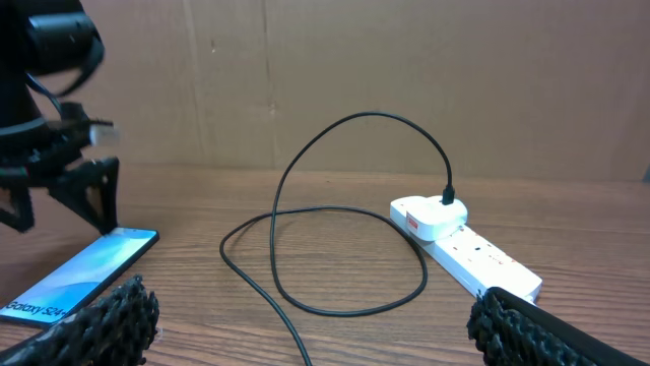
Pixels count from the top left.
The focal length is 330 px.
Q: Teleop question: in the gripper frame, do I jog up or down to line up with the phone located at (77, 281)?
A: down
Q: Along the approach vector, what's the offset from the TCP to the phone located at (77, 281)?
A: 20.9 centimetres
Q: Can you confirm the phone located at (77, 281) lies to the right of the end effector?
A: no
